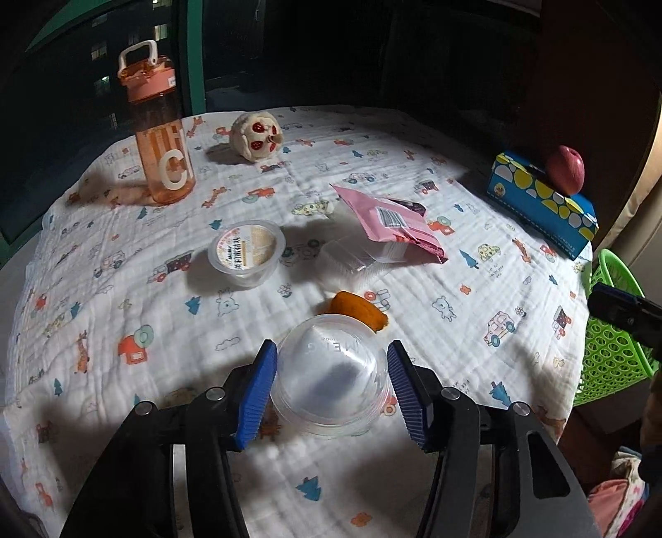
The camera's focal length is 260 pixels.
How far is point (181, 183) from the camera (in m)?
0.29
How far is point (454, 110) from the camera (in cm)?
57.6
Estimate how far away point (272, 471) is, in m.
0.13
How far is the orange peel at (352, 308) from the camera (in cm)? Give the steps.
True span ≈ 5.0 cm
Edges: (330, 300), (388, 322)
Apparent span = √((388 − 330)² + (322 − 300)²) = 62 px
Distance from the camera = focal length × true span / apparent span = 260 × 5.0 / 62 = 21.0 cm
